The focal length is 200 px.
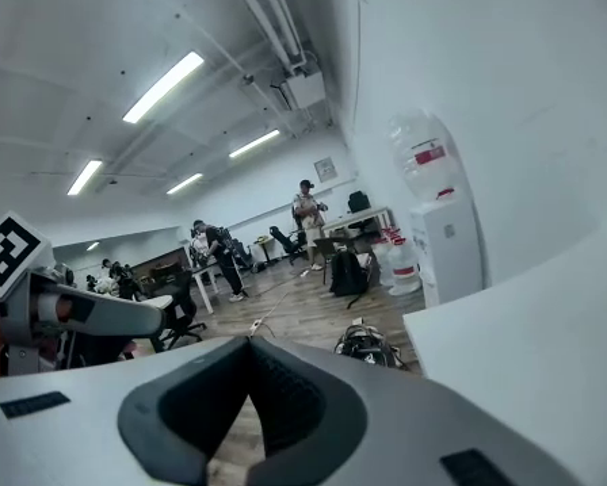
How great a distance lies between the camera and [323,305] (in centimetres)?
234.7

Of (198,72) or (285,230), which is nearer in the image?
(198,72)

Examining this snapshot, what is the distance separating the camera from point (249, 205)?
206.50 inches

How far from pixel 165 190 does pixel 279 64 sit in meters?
4.655

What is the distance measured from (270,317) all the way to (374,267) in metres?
1.623

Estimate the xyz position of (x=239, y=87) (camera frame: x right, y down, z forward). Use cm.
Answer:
(-95.7, -267.7, 285.7)

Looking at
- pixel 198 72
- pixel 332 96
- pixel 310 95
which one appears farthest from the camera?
pixel 332 96

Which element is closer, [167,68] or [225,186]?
[167,68]

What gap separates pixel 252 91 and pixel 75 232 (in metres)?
5.082

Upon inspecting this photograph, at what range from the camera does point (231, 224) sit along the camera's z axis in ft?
17.403

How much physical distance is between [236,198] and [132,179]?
9.606ft

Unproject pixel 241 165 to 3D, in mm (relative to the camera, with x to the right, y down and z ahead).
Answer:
(-1592, -2099, 5119)

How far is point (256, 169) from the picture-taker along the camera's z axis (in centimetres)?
513.0

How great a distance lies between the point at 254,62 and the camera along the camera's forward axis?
7.756 ft

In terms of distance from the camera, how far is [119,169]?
3.241m

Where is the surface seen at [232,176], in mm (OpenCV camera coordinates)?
(-1874, -1824, 5155)

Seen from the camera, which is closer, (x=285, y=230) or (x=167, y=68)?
(x=167, y=68)

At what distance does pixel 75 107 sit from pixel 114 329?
3881mm

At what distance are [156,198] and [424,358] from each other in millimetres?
6644

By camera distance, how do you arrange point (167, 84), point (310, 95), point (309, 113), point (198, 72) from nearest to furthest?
point (167, 84) < point (198, 72) < point (310, 95) < point (309, 113)

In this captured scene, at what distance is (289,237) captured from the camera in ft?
17.026

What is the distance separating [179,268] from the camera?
1898 millimetres

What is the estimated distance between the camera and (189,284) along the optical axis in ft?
6.824
